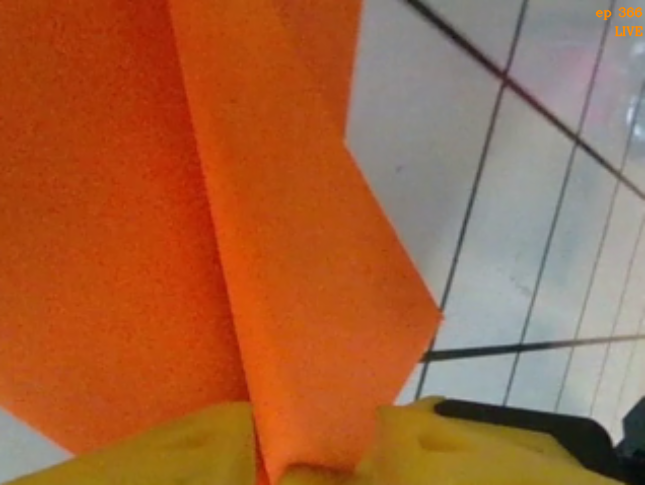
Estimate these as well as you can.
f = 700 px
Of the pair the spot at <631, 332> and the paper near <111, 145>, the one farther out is the spot at <631, 332>.
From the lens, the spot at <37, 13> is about 99 mm away.
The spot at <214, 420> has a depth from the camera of 86 mm.
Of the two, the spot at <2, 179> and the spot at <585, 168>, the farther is the spot at <585, 168>.
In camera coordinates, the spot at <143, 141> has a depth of 121 mm.
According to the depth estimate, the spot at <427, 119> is 203 mm from the camera.
